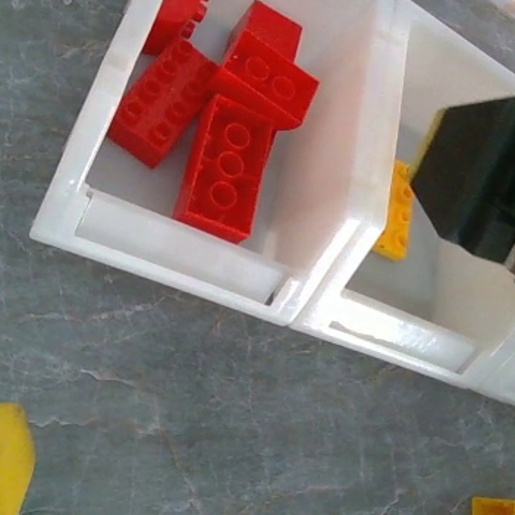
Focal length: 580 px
Relative to the jaws, the side-to-side position of the red lego near (219, 190) is 41mm left.
The remaining forward travel before the fingers are even with the yellow lego near (392, 244) is 233mm.
The along-axis distance from the fingertips to the red lego near (219, 190) works out to 170mm.
Compared with the fingertips, the yellow lego near (392, 244) sits off to the side by 49mm right.
